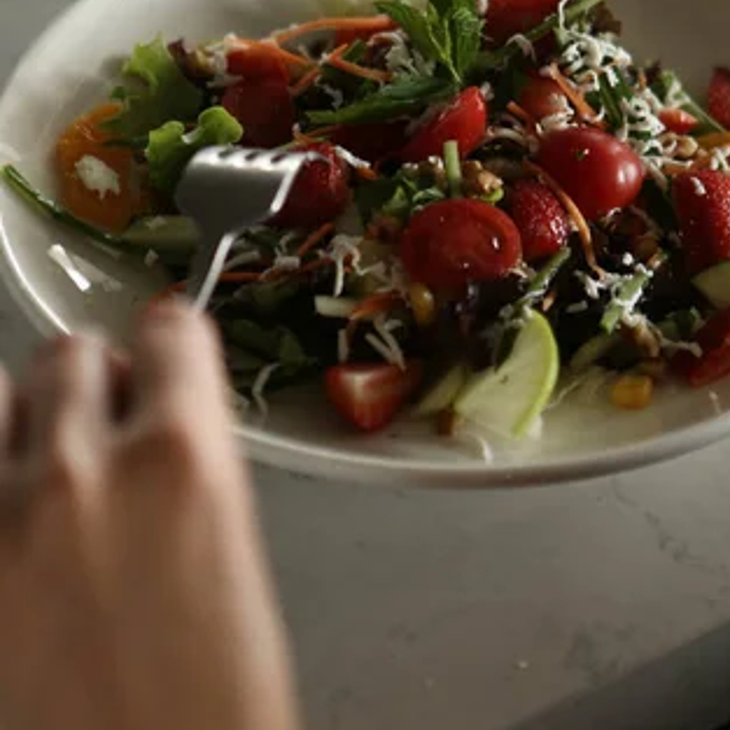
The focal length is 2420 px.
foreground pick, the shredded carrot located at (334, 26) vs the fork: fork
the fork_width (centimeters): 2.7
